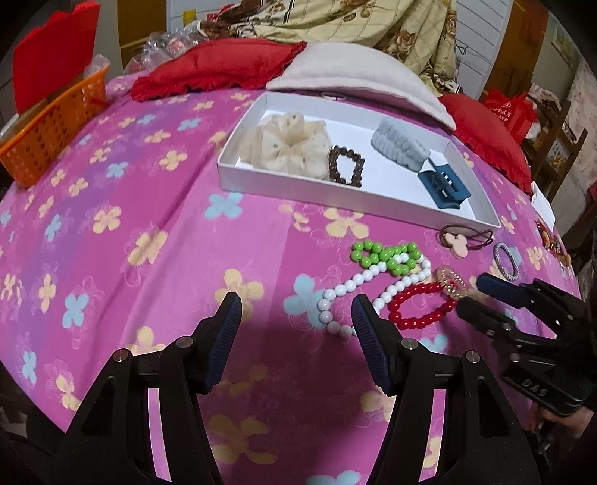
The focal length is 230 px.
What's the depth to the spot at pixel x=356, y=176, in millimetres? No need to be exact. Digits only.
243

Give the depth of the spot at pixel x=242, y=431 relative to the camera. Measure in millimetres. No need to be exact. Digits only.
110

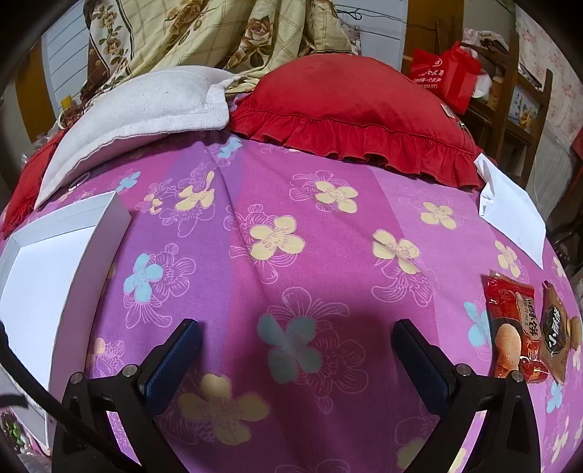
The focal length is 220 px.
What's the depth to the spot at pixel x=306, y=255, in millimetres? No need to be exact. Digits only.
140

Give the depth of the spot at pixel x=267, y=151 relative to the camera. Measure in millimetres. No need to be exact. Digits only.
216

